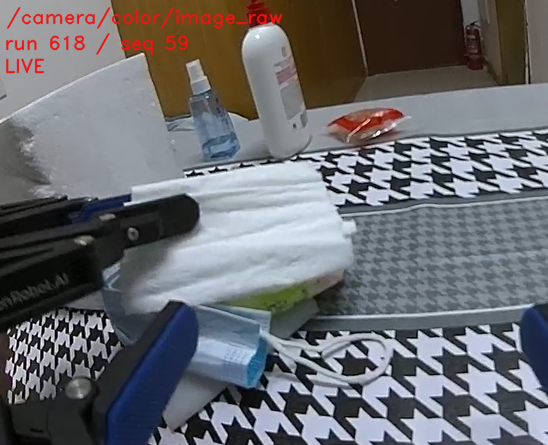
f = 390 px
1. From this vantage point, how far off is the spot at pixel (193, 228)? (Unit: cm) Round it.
19
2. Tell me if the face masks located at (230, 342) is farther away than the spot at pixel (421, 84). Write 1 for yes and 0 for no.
0
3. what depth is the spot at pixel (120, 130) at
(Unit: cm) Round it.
30
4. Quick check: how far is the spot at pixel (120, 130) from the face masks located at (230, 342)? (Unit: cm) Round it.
21
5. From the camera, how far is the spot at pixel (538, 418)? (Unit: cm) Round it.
12
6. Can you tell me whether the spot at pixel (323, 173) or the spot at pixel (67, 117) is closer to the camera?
spot at pixel (67, 117)
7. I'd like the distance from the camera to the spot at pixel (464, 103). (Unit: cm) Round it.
42
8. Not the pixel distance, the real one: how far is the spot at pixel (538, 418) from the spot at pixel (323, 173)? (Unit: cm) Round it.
29
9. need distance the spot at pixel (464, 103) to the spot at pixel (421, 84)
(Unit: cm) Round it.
300
